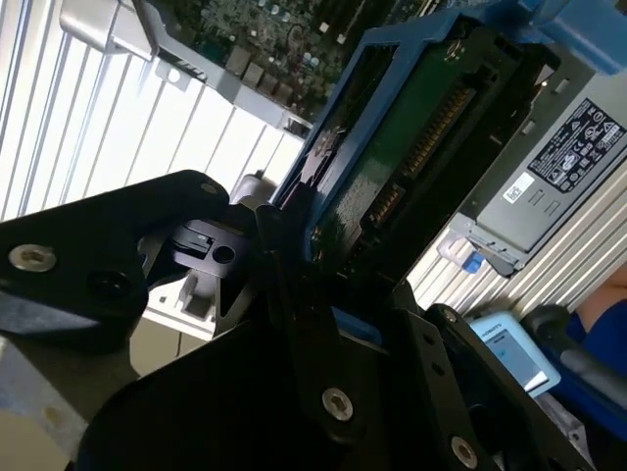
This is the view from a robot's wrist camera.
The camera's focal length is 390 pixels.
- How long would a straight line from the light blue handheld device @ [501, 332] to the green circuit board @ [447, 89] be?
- approximately 575 millimetres
